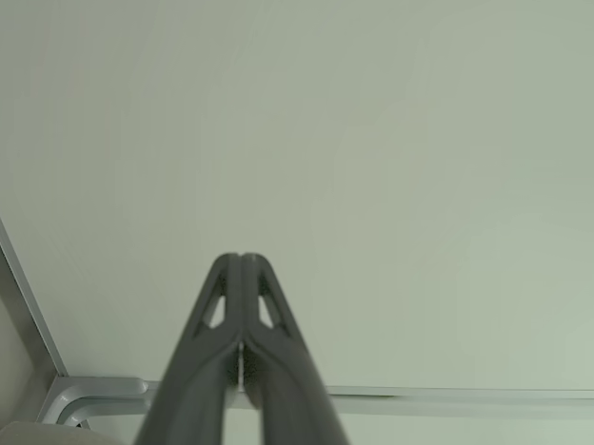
[request] Measure how far the spot at pixel column 405, row 69 and the spot at pixel column 247, row 230 are from each other. Answer in centimetres.
[reply] 28.8 cm.
[request] Tell me the distance from the viewpoint to the spot at pixel column 476, row 319. Answer in centimetres.
[reply] 74.7 cm.
[request] The spot at pixel column 247, row 230 vs the spot at pixel column 405, row 69: is the first one nearer the camera?
[reply] No.
[request] Work out whether the spot at pixel column 210, row 105 or the spot at pixel column 593, row 350 is the more distant one.
[reply] The spot at pixel column 593, row 350.
